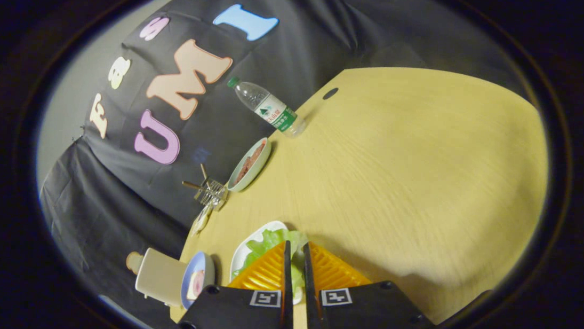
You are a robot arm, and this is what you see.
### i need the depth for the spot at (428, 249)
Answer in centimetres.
About 7.6 cm.

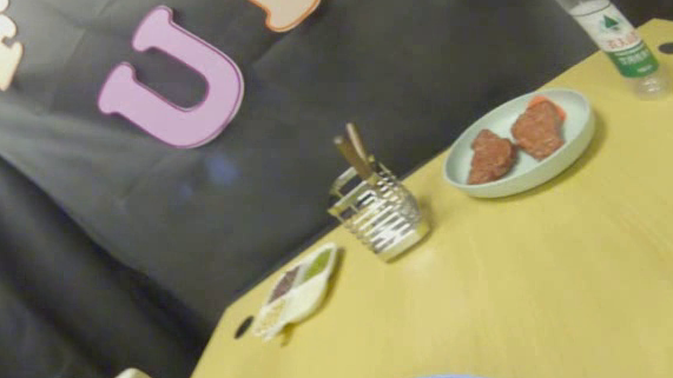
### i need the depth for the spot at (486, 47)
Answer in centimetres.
About 63.3 cm.

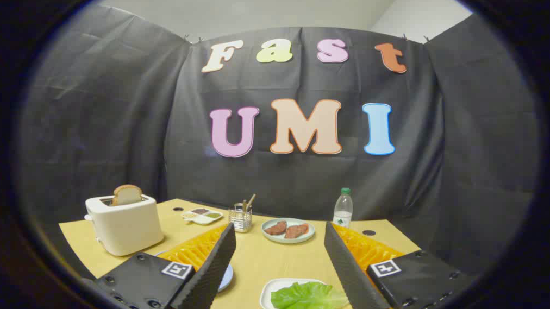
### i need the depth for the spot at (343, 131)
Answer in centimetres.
About 87.1 cm.

